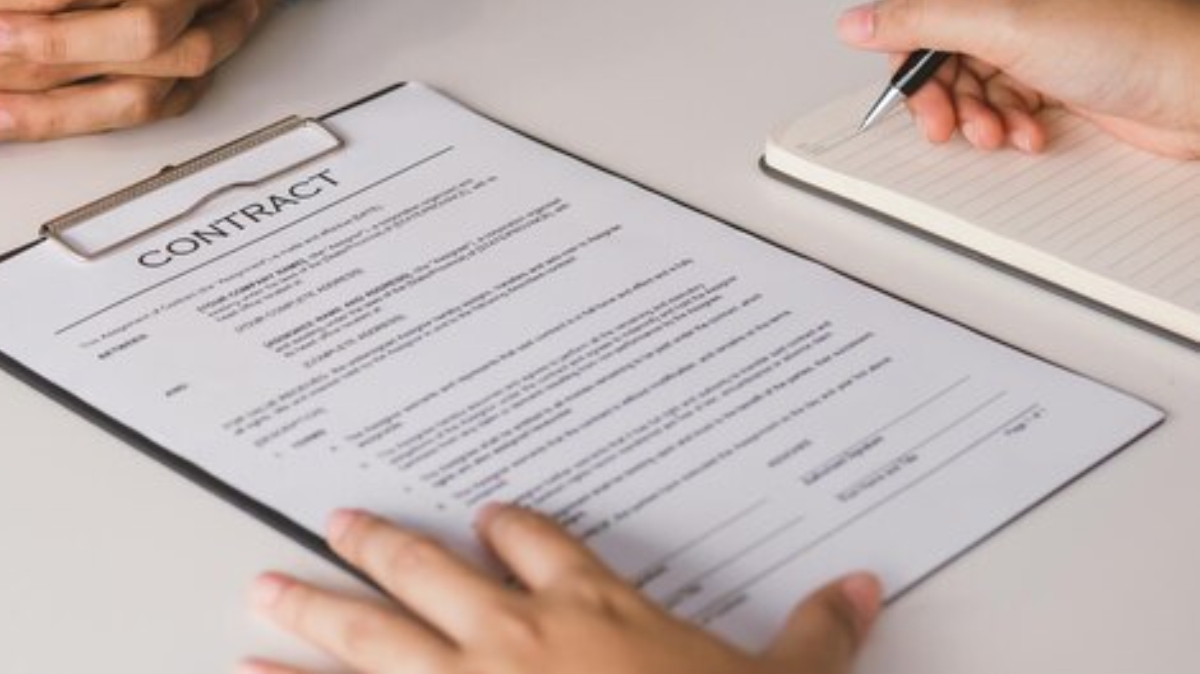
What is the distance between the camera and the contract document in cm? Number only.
92.1
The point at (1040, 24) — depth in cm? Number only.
101.3
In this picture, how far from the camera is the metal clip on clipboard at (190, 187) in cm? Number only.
101.0
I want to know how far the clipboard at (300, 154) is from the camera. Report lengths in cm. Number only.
102.7
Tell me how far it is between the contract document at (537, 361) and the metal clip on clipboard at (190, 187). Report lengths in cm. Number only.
14.5
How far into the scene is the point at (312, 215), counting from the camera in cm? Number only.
99.4
